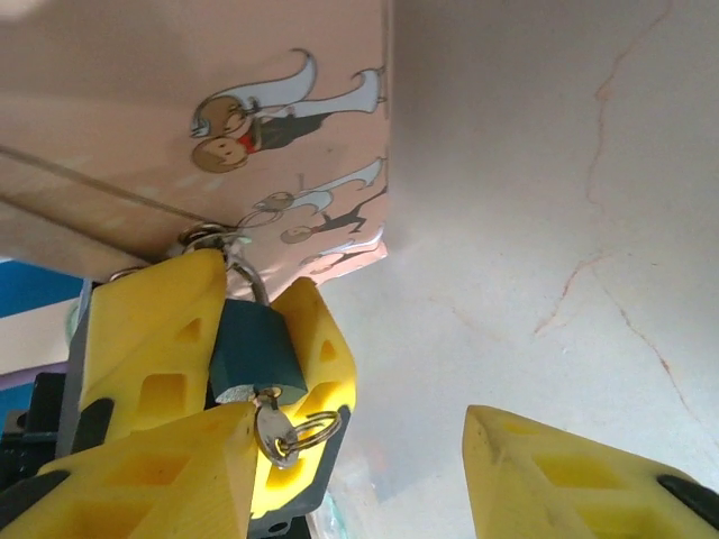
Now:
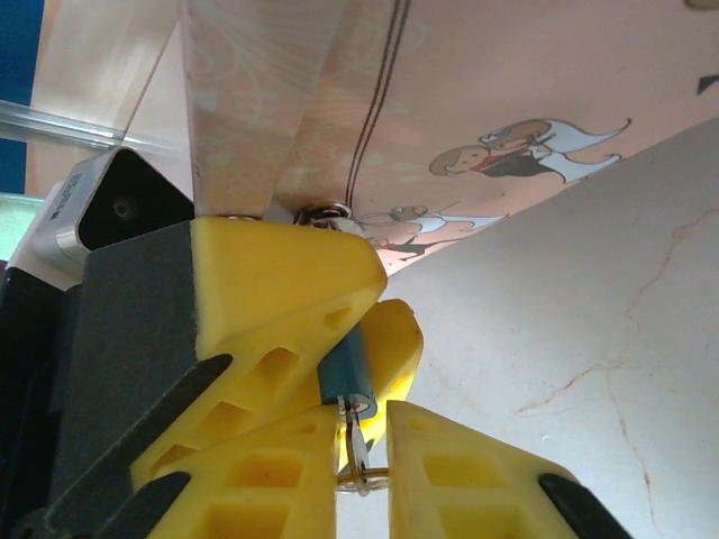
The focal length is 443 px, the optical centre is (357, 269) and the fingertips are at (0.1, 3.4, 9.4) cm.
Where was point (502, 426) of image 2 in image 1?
[528, 352]
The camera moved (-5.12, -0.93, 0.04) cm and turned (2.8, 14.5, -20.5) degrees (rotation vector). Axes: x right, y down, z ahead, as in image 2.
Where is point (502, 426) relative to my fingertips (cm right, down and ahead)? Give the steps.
Match in image 1: (528, 352)
Lens distortion: small
Without the rotation = (528, 352) rotated by (-2.8, -14.5, 20.5) degrees = (371, 403)
Disparity in x = 371 - 502 = -131 px
Pixels from centre = 371 - 357 = 14 px
Depth = (focal length × move right - pixels from centre × move ahead) / disparity = (443 × (-5.12) - 14 × 0.04) / (-131) = (-2268.16 - 0.56) / (-131) = -2268.72 / (-131) = 17.3 cm
Right of the camera = (x - centre x) × depth / focal length = (502 - 357) × 17.3 / 443 = 5.7 cm
Down from the camera = (y - centre y) × depth / focal length = (426 - 269) × 17.3 / 443 = 6.1 cm
From the fingertips = (right, down, depth) - fingertips = (5.7, 6.1, 17.3) - (0.1, 3.4, 9.4) = (5.6, 2.7, 7.9) cm
Between the fingers? no
